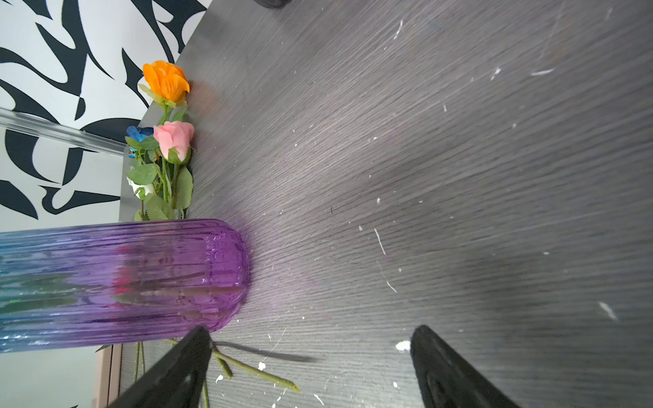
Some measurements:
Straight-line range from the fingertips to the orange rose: 44.6 centimeters.
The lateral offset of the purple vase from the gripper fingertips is 14.5 centimeters left.
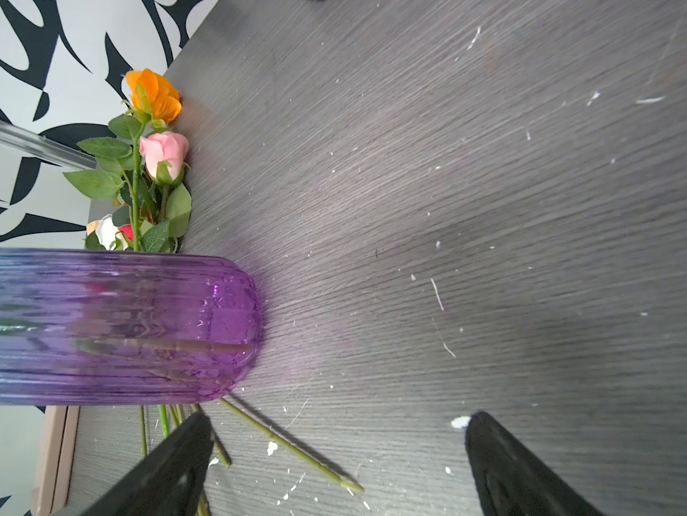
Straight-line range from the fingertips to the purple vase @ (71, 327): 16.2 centimeters.
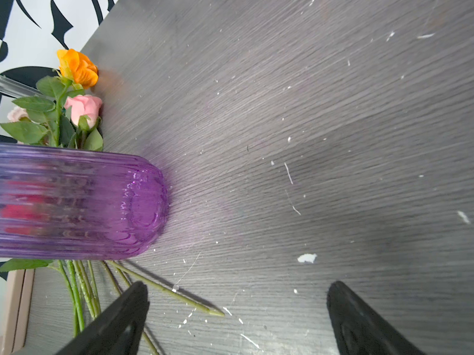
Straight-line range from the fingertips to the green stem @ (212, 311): 10.0 centimeters.
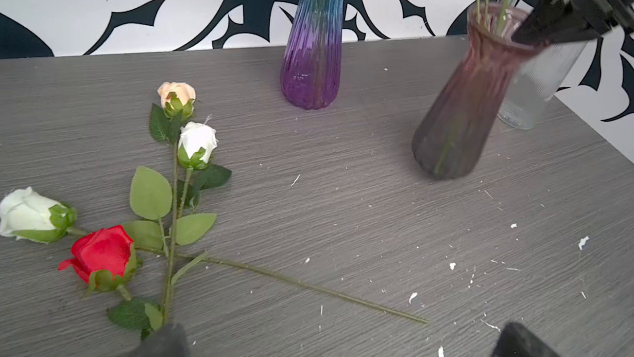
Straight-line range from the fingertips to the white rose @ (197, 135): 40.2 centimeters.
